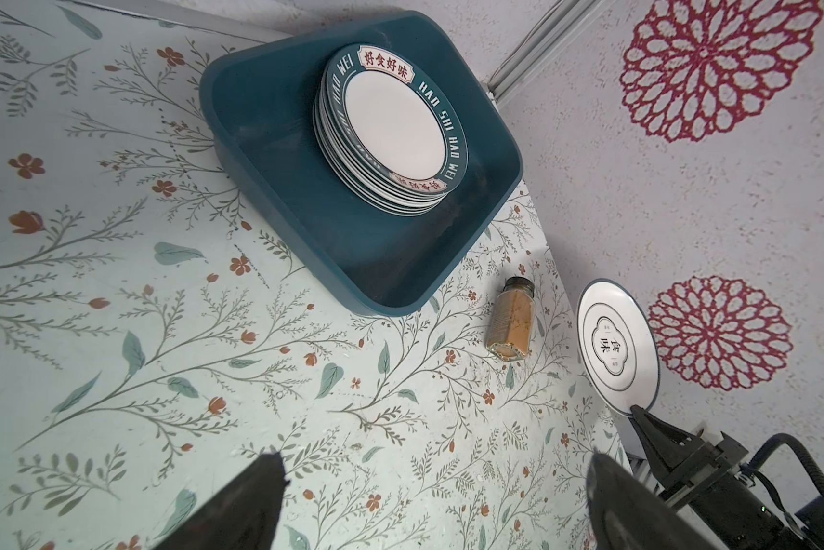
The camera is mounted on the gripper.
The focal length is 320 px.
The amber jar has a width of 5.3 centimeters.
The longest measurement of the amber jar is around 11.3 centimeters.
